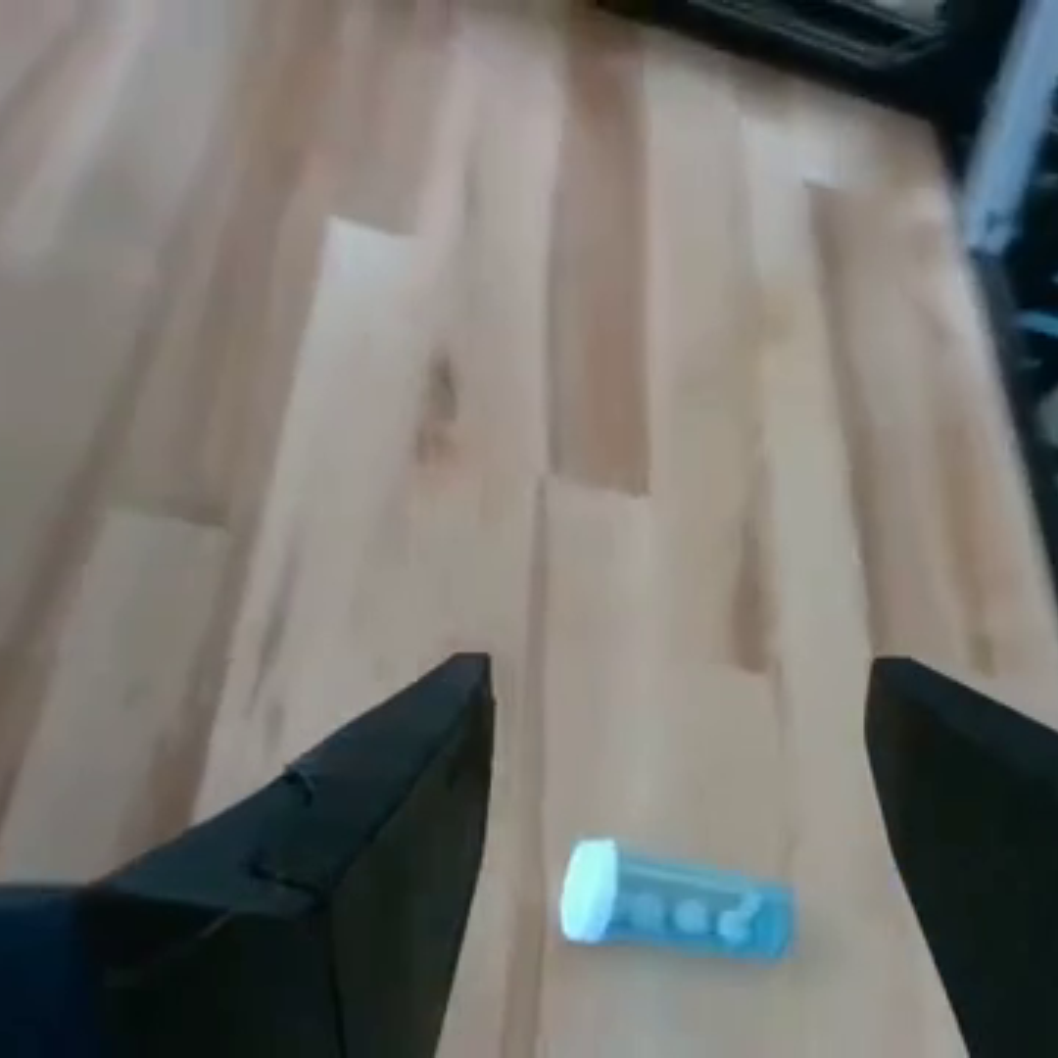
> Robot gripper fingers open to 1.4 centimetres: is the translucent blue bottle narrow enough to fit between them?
no
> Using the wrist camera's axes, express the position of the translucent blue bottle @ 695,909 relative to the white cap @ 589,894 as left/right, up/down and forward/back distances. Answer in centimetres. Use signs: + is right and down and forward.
3.0, 0.6, 0.6
